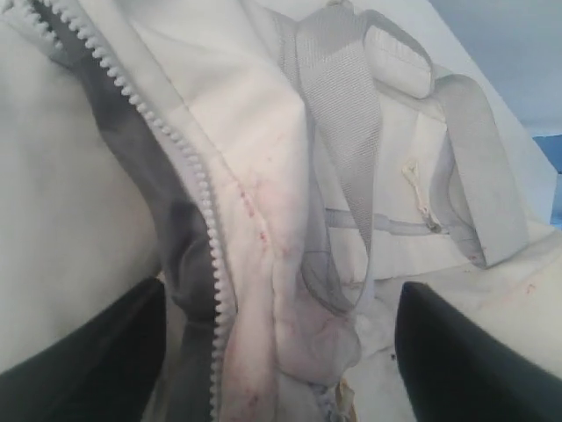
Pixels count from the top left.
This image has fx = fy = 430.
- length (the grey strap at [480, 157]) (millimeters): 160
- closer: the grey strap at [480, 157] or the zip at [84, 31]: zip
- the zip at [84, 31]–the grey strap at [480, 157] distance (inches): 13
